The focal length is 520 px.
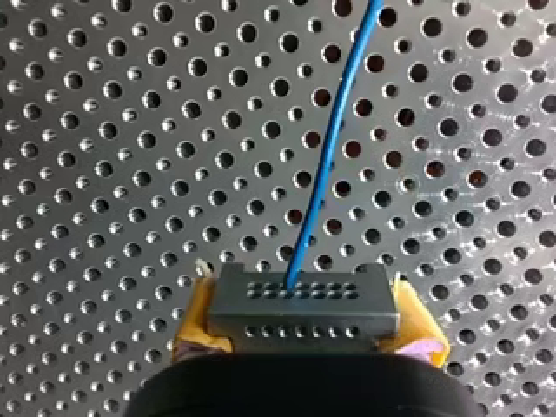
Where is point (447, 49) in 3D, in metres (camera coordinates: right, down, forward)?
(0.075, -0.071, 0.233)

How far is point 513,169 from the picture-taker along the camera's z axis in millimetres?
242

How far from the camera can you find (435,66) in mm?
236

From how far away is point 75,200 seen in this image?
11.02 inches

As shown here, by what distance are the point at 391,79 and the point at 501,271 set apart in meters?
0.109

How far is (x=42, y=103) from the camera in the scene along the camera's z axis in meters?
0.269

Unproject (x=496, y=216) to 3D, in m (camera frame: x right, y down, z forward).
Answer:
(0.105, 0.004, 0.249)

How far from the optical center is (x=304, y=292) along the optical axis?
0.117m

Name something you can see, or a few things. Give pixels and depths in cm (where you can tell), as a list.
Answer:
- dark grey connector [301,299]: 11.5 cm
- blue cable [327,148]

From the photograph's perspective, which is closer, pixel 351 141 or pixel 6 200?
pixel 351 141

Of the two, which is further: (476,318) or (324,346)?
(476,318)

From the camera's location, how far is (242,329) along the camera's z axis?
11.4 cm

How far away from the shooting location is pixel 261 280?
4.80 inches

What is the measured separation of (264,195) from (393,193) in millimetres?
64

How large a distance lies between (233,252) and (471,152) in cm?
12.8

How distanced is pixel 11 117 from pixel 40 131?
0.054 ft

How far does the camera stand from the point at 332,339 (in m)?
0.113

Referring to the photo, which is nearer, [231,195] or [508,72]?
[508,72]
